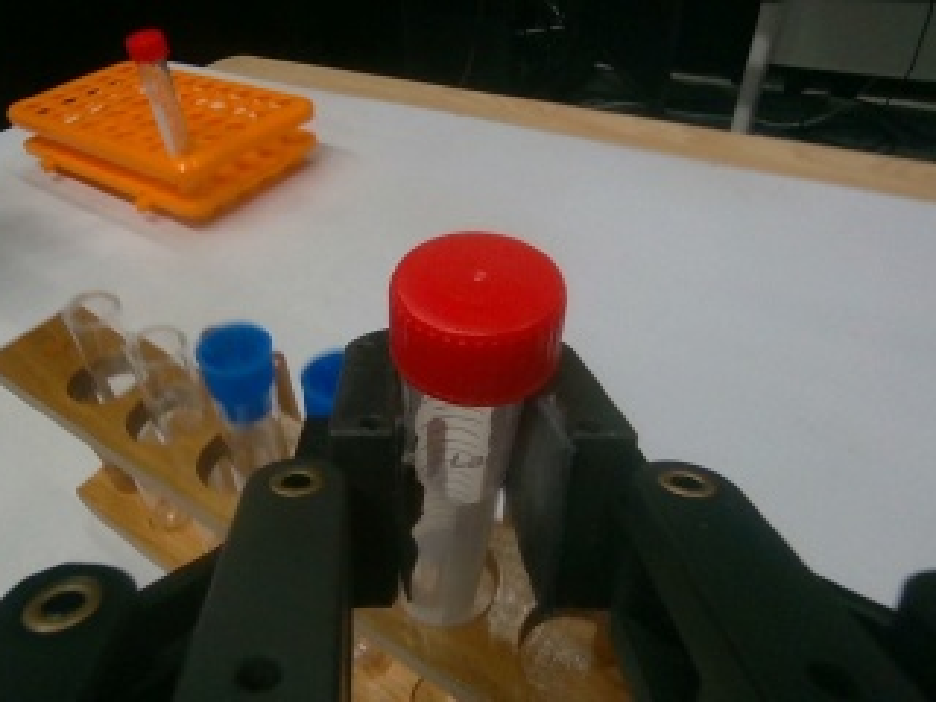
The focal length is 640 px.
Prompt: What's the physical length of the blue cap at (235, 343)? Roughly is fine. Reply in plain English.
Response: Somewhere around 21 millimetres.

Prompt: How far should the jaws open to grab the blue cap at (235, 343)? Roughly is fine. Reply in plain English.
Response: Best guess: 14 millimetres.

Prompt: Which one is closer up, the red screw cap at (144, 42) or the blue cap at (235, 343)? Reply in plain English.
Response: That's the blue cap.

